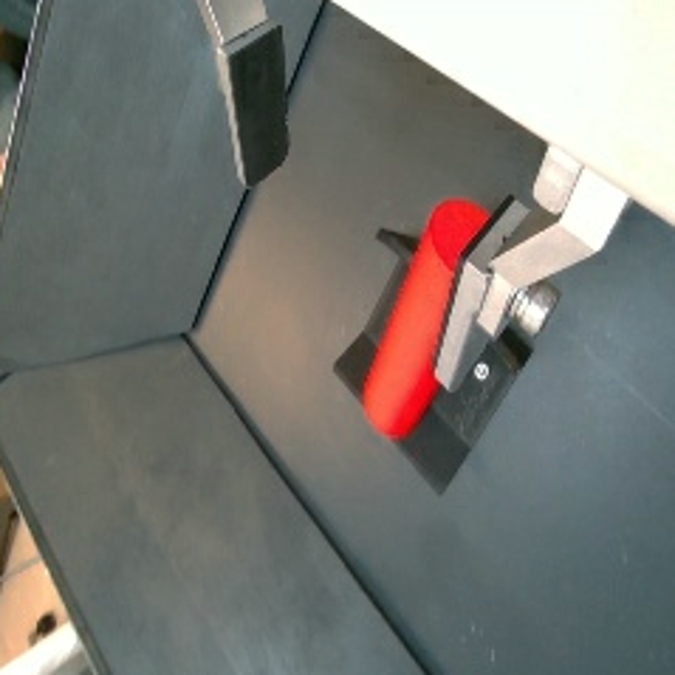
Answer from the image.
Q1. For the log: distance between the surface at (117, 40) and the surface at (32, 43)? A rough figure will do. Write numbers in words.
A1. three inches

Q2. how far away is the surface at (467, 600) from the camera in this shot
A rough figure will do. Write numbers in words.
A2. fifteen inches

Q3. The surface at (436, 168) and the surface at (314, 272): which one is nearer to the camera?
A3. the surface at (436, 168)

